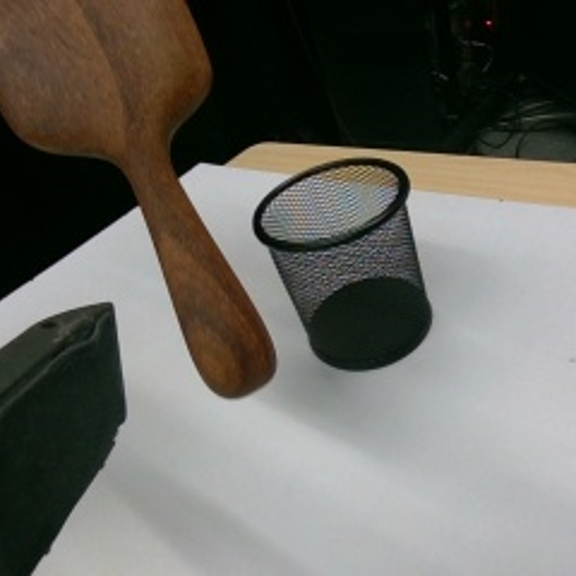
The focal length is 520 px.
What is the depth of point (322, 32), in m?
1.509
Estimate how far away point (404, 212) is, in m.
0.279
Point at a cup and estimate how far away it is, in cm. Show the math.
Location: (356, 198)
Edges: (312, 168), (406, 354)
Apparent span = sqrt((406 - 312)**2 + (354 - 168)**2) = 208 px
Real span ~ 12.8 cm
Distance from the camera = focal length * real span / apparent span = 520 * 12.8 / 208 = 32.0 cm
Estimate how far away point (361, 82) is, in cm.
157.3
